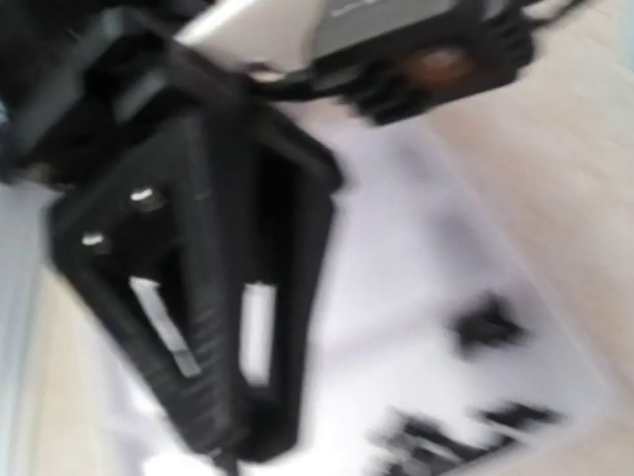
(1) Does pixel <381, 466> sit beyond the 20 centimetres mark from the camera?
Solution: yep
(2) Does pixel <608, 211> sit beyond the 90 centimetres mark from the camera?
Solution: nope
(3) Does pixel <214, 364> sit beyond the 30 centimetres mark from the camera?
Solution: nope
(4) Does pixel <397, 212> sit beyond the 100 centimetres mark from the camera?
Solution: nope
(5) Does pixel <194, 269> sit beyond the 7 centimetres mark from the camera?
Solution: yep
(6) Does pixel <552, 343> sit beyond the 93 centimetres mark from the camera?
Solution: nope
